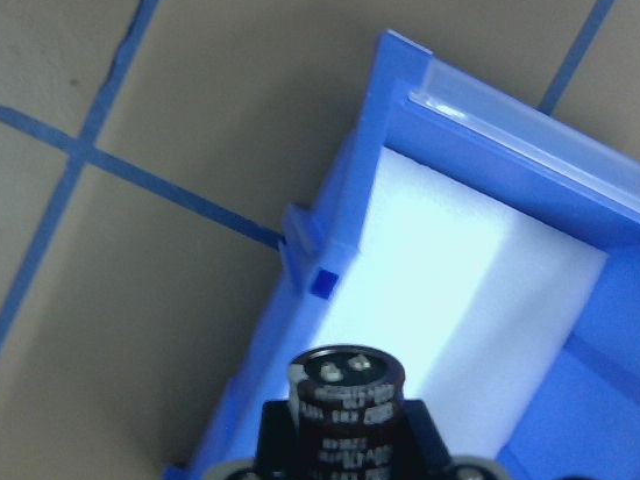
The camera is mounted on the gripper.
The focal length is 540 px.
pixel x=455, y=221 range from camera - 33.7 cm.
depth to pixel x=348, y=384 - 12.6 cm.
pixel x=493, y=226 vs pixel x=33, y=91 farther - Pixel x=493, y=226.
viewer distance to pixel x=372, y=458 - 12.3 cm.
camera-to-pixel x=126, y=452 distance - 35.2 cm.
